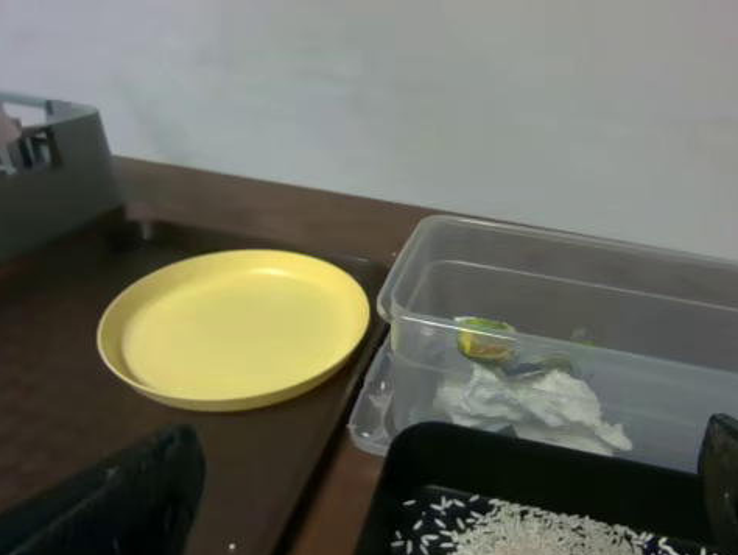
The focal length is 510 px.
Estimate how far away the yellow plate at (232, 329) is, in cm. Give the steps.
Actual span: about 18.1 cm
Edge pixels: (98, 342), (368, 319)
Span in pixels = sqrt((368 - 98)^2 + (342 - 319)^2) = 271 px
Distance from the camera = focal length * actual span / span in pixels = 510 * 18.1 / 271 = 34.1 cm
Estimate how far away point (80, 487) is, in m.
0.07
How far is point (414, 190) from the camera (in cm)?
61.6
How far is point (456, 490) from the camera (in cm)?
28.0
